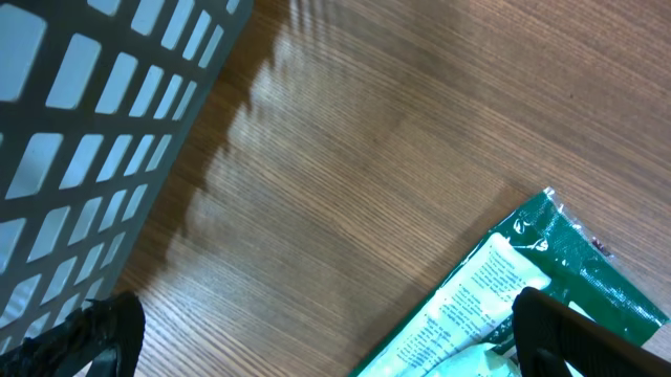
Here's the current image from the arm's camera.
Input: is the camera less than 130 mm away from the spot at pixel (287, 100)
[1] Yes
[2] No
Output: [2] No
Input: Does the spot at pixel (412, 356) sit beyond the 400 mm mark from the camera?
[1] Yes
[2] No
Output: [2] No
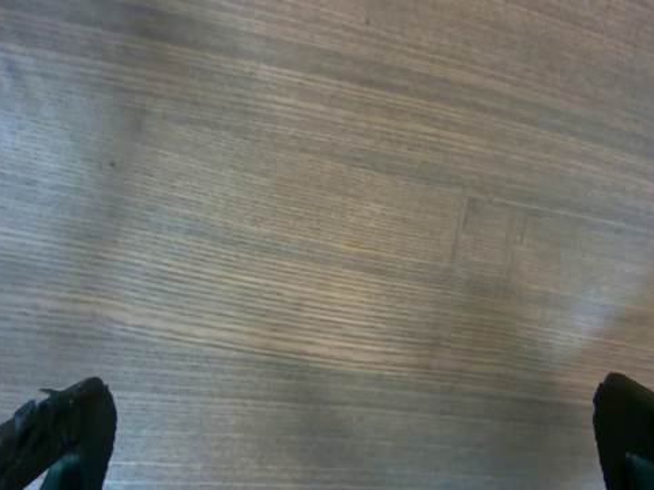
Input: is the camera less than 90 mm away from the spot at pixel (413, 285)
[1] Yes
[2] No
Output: [2] No
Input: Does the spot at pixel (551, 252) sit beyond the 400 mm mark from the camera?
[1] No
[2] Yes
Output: [1] No
